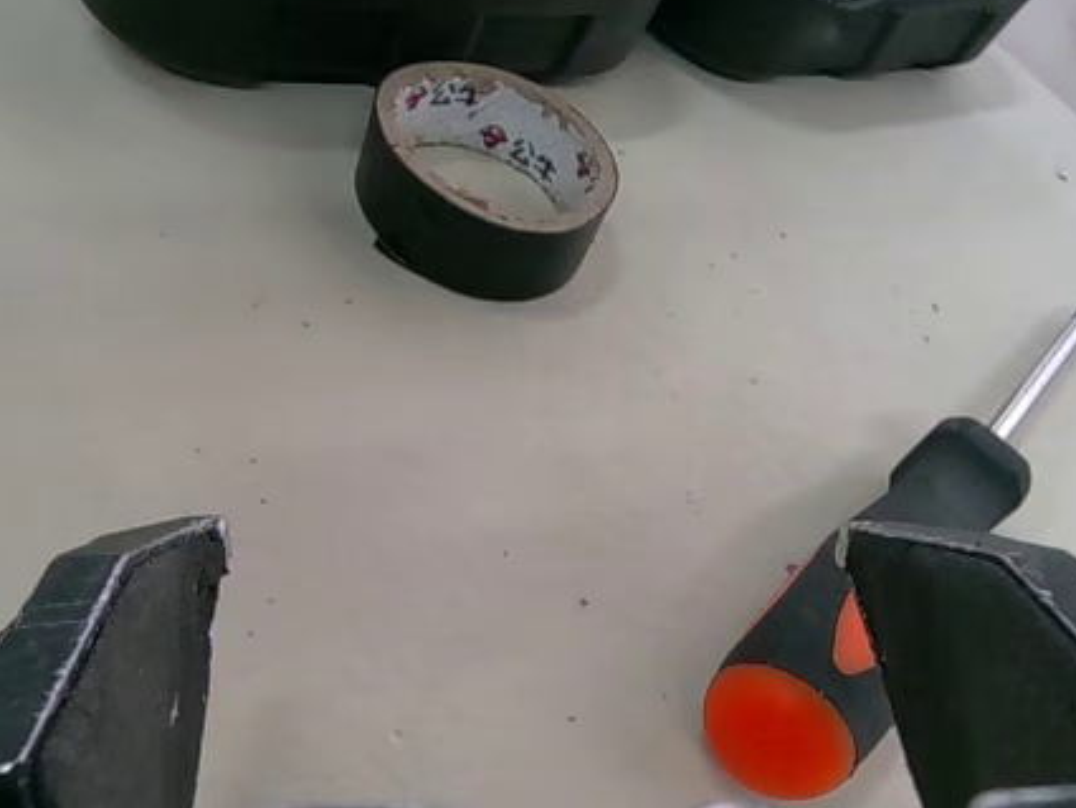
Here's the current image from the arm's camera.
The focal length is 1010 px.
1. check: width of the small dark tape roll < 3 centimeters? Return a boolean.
False
